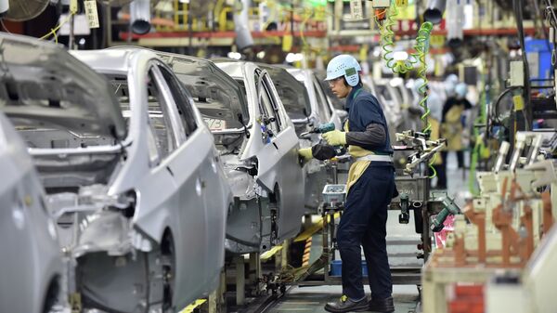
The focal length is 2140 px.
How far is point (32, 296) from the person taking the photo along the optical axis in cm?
885

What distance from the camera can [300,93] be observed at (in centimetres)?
2216

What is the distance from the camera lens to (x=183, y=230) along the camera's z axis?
11.7 metres

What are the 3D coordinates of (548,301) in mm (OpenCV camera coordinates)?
(1144, 615, 9070)

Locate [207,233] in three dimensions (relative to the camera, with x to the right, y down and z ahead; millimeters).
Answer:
(-417, 452, 12550)

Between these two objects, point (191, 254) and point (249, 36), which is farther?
point (249, 36)

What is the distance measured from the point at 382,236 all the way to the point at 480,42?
32.6 metres

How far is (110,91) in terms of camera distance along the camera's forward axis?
37.1 ft

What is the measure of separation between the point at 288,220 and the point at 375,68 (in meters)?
52.3

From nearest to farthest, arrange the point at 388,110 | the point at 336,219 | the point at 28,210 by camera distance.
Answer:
the point at 28,210 < the point at 336,219 < the point at 388,110

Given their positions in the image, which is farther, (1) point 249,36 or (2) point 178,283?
(1) point 249,36

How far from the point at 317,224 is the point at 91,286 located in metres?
10.9

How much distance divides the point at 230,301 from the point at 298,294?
889 mm

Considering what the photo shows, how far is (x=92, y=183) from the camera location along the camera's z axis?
11321 mm

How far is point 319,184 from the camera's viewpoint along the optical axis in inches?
793

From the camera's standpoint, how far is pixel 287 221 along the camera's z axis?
17.1m

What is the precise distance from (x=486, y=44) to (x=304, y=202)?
29.5 metres

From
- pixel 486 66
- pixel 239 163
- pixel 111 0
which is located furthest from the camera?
pixel 486 66

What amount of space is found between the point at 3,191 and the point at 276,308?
337 inches

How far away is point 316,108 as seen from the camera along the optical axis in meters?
23.0

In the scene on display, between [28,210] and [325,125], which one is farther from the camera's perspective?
[325,125]

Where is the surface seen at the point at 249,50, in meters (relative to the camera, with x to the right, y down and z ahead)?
(-0.52, -1.87, 37.70)

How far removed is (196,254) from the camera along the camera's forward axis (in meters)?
12.1
